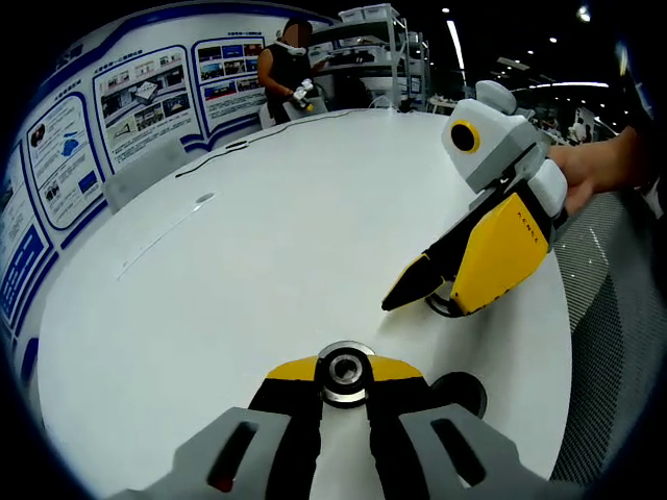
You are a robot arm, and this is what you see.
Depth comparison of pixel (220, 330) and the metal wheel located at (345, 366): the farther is pixel (220, 330).
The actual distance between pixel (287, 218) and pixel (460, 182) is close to 298 millimeters.
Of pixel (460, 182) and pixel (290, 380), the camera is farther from pixel (460, 182).
